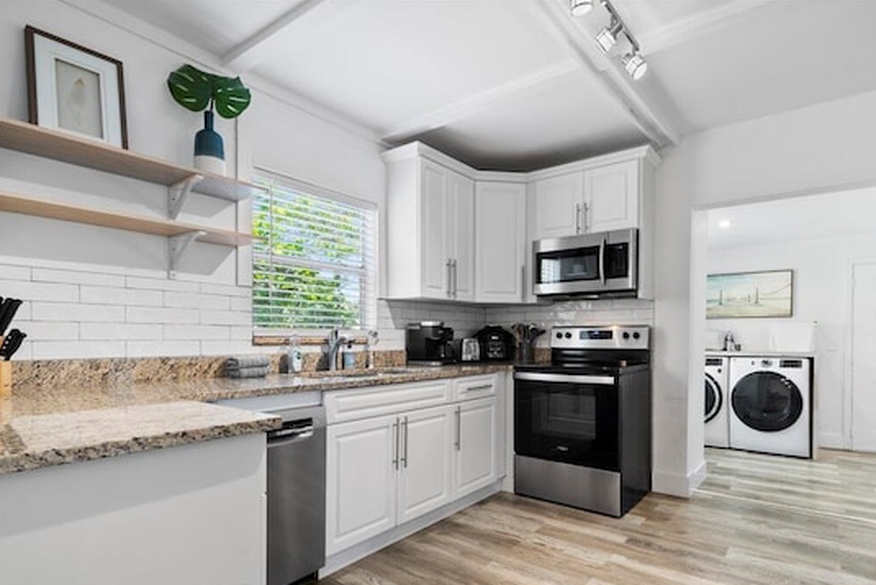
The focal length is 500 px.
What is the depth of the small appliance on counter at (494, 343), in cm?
407.8
